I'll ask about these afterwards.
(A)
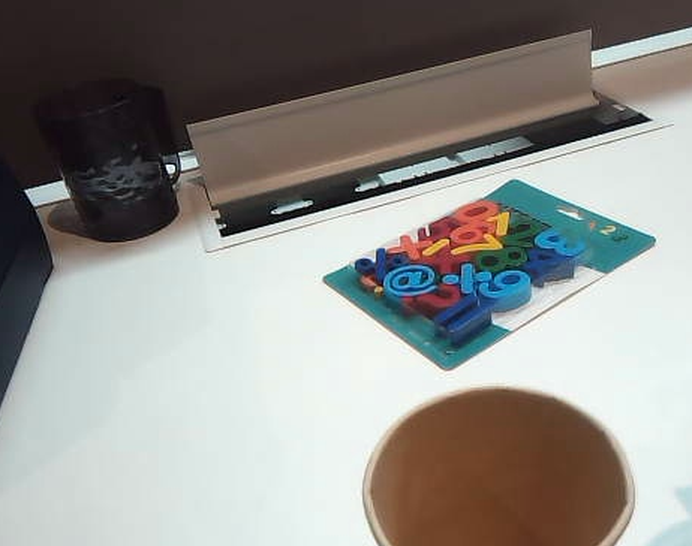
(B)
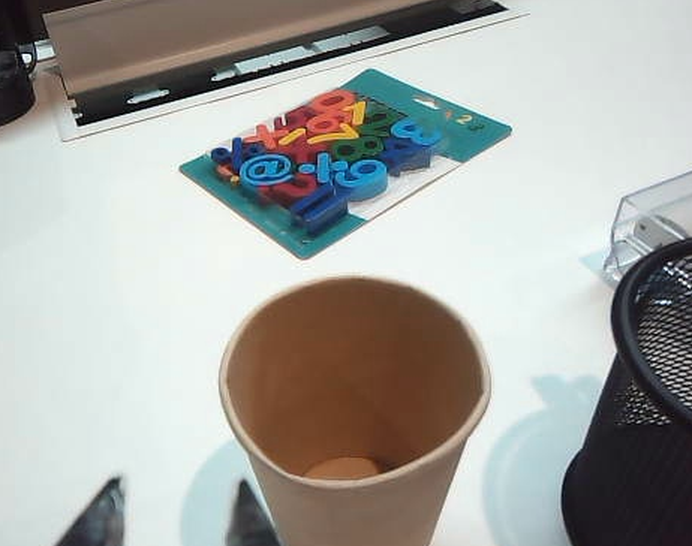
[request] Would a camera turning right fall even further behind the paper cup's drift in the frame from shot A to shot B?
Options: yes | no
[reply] yes
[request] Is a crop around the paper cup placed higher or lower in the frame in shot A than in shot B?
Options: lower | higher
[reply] lower
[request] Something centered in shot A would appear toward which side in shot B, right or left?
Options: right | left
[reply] left
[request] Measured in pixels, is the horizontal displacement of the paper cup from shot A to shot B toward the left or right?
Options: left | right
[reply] left
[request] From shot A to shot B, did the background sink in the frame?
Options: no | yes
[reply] no
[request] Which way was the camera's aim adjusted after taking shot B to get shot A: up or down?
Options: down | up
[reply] up
